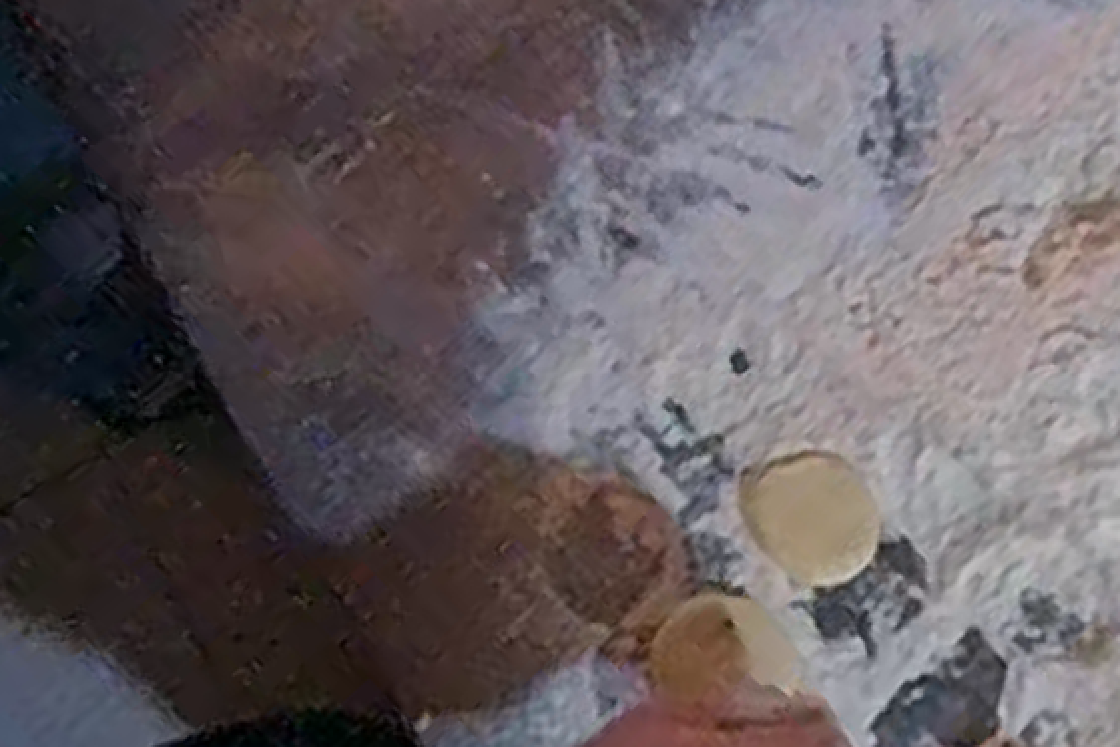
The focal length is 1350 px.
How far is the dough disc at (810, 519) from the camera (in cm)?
49.6
